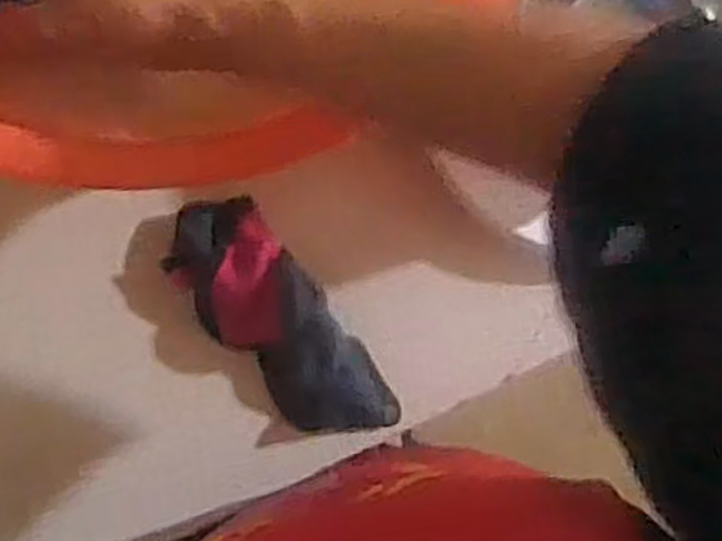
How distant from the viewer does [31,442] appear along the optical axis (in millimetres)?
552

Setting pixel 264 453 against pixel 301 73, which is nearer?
pixel 301 73

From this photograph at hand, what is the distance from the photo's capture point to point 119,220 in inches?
22.22

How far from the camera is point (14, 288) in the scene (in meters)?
0.559

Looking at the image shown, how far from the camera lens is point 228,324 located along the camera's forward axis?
543 mm

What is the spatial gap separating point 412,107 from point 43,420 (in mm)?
311

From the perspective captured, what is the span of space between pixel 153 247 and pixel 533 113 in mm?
294

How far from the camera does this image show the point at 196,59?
0.396 metres

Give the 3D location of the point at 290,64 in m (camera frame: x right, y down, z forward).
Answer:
(-0.028, -0.082, 0.381)

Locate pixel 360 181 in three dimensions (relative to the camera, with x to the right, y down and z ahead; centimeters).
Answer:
(0.0, -5.8, 61.7)

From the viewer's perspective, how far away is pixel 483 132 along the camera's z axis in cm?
35.9

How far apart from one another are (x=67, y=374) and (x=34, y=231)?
8.5 centimetres

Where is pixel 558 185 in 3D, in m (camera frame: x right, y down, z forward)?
(0.072, -0.031, 0.344)

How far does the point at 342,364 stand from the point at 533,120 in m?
0.253

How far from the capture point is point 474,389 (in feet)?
1.899

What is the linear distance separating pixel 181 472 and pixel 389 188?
21.7 centimetres

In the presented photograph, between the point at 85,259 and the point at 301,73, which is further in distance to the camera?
the point at 85,259

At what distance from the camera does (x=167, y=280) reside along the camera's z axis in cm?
56.0

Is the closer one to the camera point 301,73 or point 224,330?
point 301,73

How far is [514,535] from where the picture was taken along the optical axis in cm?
30.0

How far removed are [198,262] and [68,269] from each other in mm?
80
